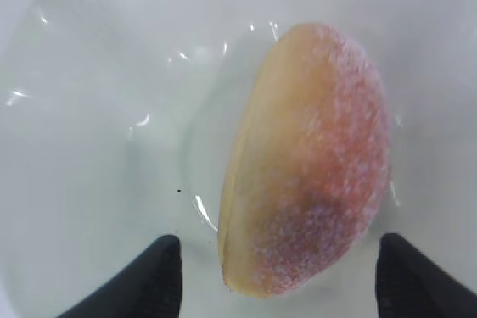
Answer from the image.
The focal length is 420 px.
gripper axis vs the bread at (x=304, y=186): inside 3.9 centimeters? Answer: yes
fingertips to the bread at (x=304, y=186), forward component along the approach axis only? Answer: ~1.1 centimeters
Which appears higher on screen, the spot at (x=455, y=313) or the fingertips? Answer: the fingertips
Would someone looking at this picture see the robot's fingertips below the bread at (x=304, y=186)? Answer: yes
